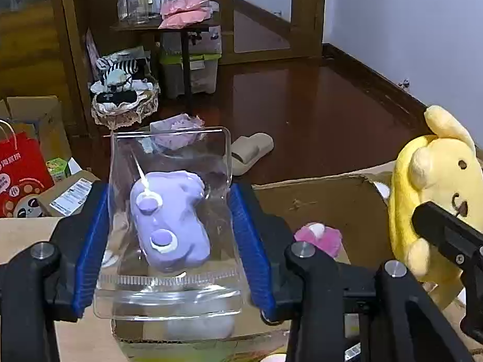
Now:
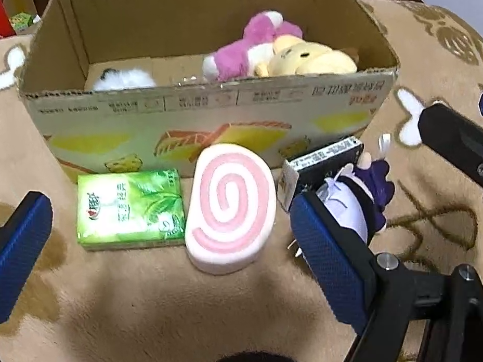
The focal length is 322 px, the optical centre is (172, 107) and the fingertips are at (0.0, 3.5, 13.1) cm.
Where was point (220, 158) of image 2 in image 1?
out of view
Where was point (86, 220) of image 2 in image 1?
out of view
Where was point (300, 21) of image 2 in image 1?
[339, 224]
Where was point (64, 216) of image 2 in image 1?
out of view
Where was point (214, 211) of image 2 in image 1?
out of view
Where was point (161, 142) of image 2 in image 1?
[226, 358]
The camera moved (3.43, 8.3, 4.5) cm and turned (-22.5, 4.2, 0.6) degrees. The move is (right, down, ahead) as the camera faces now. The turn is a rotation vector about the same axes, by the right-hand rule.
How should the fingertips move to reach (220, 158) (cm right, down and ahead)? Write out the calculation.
In image 1: out of view, so can't triangulate
Depth ≈ 20.1 cm
Right of the camera = (x − centre x) × depth / focal length = (220 − 172) × 20.1 / 322 = 3.0 cm
Down from the camera = (y − centre y) × depth / focal length = (158 − 107) × 20.1 / 322 = 3.2 cm
Offset = (right, down, depth) − fingertips = (3.0, 3.2, 20.1) − (0.0, 3.5, 13.1) = (3.0, -0.3, 7.0) cm
Between the fingers? no
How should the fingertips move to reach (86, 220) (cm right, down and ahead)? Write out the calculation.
In image 1: out of view, so can't triangulate
Depth ≈ 19.9 cm
Right of the camera ≈ -5.7 cm
Down from the camera ≈ 7.6 cm
Offset = (right, down, depth) − fingertips = (-5.7, 7.6, 19.9) − (0.0, 3.5, 13.1) = (-5.7, 4.1, 6.8) cm
Between the fingers? no
